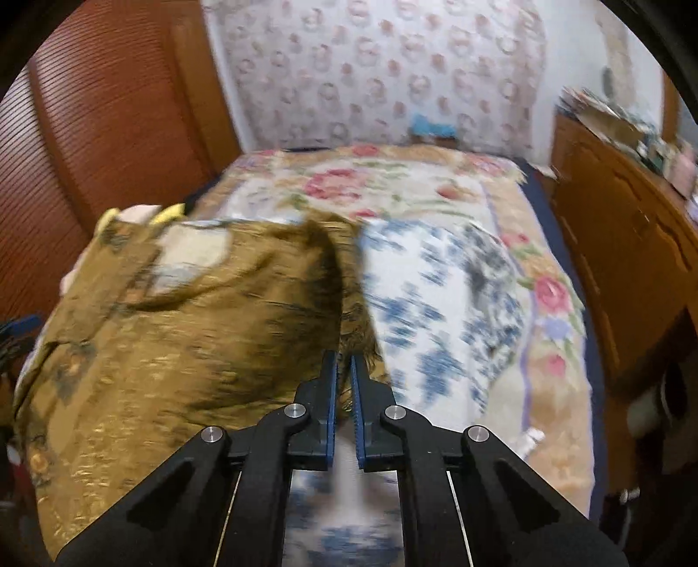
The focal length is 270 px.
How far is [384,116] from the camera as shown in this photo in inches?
62.44

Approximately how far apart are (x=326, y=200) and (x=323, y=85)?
4.270 feet

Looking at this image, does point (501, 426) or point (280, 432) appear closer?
point (280, 432)

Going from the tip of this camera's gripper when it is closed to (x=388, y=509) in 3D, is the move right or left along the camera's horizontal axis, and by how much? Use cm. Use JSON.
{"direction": "right", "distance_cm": 2.4}

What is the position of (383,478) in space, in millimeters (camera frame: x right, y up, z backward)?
(23, -105, -121)

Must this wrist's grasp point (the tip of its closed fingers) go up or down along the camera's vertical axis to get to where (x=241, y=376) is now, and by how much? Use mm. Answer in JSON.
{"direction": "down", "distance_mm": 26}

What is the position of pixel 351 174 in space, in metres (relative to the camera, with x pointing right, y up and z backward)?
(0.038, 0.468, -1.024)

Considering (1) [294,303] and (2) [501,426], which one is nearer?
(1) [294,303]

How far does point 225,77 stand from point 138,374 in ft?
7.761

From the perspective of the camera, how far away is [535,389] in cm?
35.3

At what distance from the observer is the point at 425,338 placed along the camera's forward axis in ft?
0.586

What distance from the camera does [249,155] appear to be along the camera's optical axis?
132.7 centimetres

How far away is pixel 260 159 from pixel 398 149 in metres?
0.707

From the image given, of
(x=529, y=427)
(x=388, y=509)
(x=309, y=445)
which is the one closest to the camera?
(x=309, y=445)

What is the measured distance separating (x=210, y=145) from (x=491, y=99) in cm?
172.5

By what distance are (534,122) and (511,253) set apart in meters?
1.450

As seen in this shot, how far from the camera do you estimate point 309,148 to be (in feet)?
4.316

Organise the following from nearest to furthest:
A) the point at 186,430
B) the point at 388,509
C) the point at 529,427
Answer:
the point at 388,509 → the point at 186,430 → the point at 529,427

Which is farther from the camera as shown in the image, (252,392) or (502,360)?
(502,360)

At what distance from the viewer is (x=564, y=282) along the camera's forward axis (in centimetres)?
49.8

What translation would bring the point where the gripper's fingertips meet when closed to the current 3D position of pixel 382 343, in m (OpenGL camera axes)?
(0.027, -0.001, -0.053)

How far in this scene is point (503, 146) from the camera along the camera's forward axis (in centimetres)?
139.1

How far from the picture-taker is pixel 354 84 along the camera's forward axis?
4.782 feet

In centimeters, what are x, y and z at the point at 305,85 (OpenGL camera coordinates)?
(-26.9, 148.2, -153.4)

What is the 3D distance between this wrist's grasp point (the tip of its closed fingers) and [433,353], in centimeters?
7.2

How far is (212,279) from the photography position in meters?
0.235

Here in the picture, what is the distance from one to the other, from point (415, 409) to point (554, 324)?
0.493m
